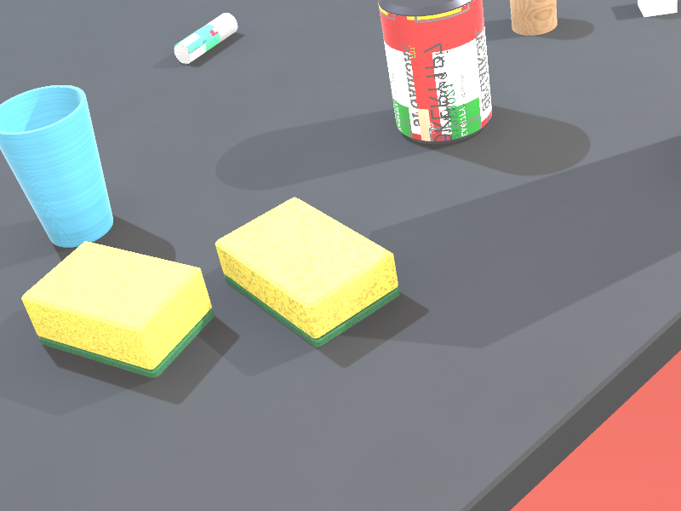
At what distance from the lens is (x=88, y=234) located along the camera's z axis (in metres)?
0.74

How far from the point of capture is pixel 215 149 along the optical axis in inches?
32.72

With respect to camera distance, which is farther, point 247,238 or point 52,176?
point 52,176

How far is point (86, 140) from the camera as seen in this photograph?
712 millimetres

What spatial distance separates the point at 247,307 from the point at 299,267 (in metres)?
0.05

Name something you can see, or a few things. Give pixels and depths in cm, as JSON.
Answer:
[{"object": "cup", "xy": [57, 162], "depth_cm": 70.1}]

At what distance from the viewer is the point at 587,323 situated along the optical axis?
0.59 m

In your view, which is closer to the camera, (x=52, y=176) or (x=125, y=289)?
(x=125, y=289)

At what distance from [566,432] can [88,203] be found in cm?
37.4

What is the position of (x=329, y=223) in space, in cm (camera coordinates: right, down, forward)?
(-0.7, -2.0, 65.9)

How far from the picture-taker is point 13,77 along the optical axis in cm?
101.4

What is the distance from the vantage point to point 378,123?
0.82 m

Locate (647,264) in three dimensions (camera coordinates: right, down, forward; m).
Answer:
(0.185, 0.005, 0.627)

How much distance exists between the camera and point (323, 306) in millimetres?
602

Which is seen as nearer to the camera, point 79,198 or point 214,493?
point 214,493

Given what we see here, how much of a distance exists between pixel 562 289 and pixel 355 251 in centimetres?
12.6

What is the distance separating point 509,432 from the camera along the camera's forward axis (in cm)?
53.7

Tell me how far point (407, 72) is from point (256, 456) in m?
0.32
